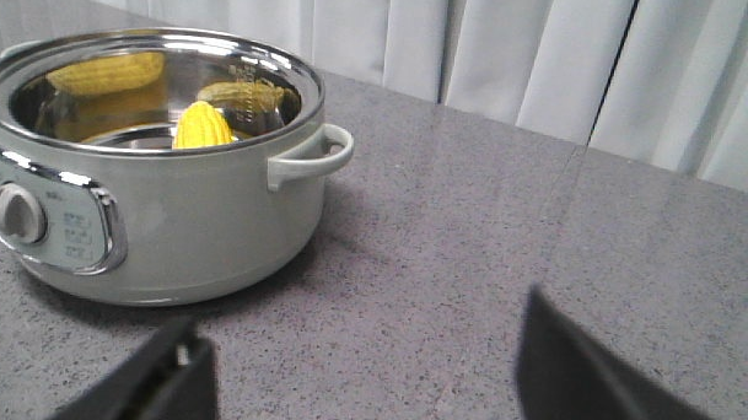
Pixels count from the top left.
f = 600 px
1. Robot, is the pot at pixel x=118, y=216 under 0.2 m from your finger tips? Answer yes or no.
no
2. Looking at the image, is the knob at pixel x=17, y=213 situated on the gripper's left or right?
left
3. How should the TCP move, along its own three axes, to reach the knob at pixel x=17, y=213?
0.206 m to the left, 0.071 m down, 0.239 m forward
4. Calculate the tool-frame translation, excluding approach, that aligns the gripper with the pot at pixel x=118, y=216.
0.143 m to the left, 0.071 m down
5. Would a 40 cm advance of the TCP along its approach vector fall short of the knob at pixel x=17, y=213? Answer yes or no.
no
